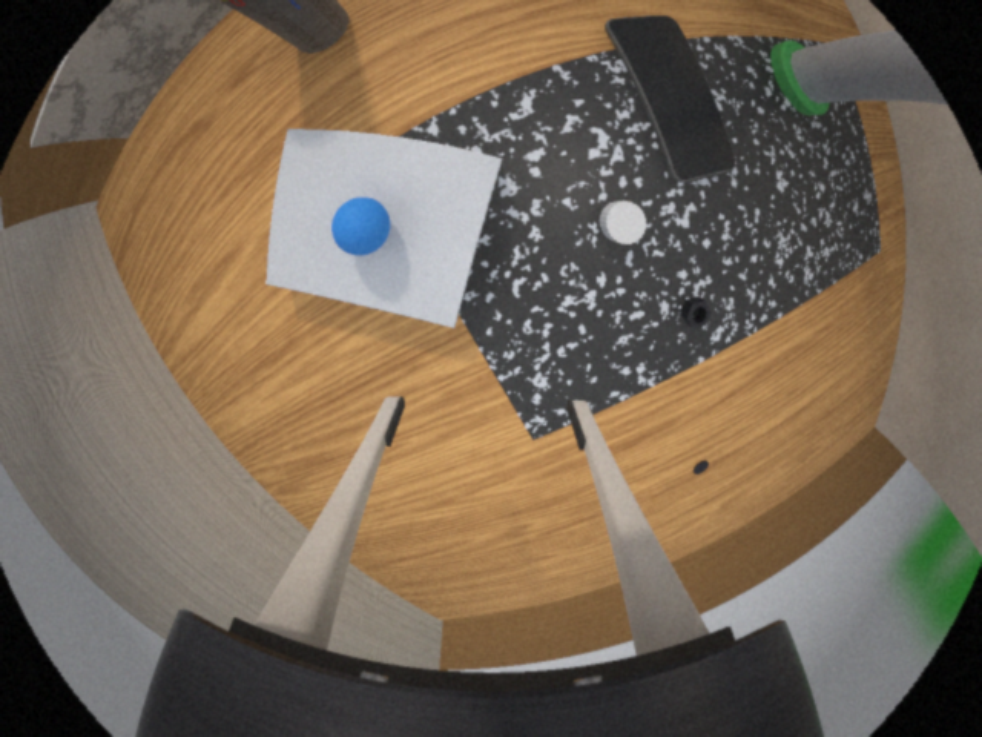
Operator: To get the tool pointing straight at the phone at <674, 95>, which way do I go and by how much? No need to be exact. Say it as you would aloud.
Robot: Right one hundred fifty-four millimetres, then up one hundred ninety-five millimetres.
Operator: How far should the hand move laterally to line up with the nut at <700, 315>? No need to be exact. Say it as you would aloud.
Robot: Right two hundred four millimetres.
Operator: Measure the sideways offset of the spot at pixel <458, 458> from the jaws. No need to be exact. Say it as you would aloud.
Robot: Left thirty-four millimetres.
